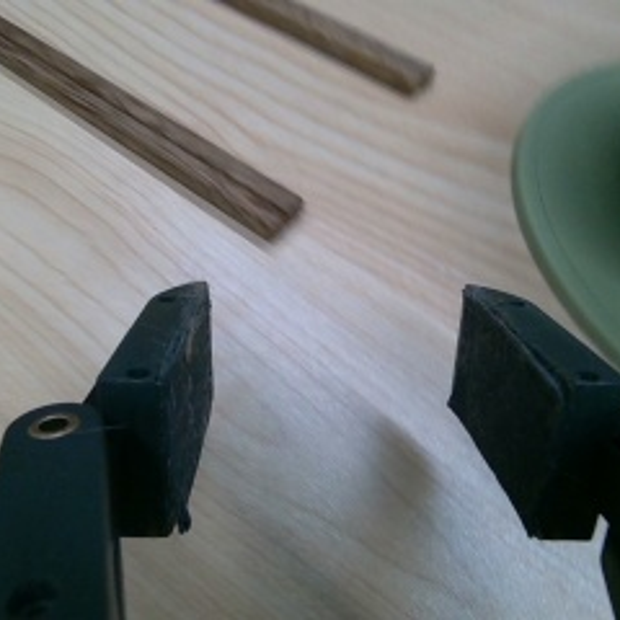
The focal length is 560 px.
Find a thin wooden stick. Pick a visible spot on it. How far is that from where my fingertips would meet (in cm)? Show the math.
Where the fingertips would meet: at (332, 353), depth ≈ 11.2 cm
Thin wooden stick: at (207, 171), depth ≈ 14.8 cm
Ahead = object depth − fingertip depth = 14.8 − 11.2 = 3.6 cm
Right of the fingertips ≈ -3.0 cm
Down from the fingertips ≈ -4.5 cm
Distance = √(ahead² + right² + down²) = √(3.6² + (-3.0)² + (-4.5)²) = 6.5 cm
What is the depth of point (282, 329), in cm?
13.0
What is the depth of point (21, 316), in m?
0.126
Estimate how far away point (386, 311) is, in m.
0.136
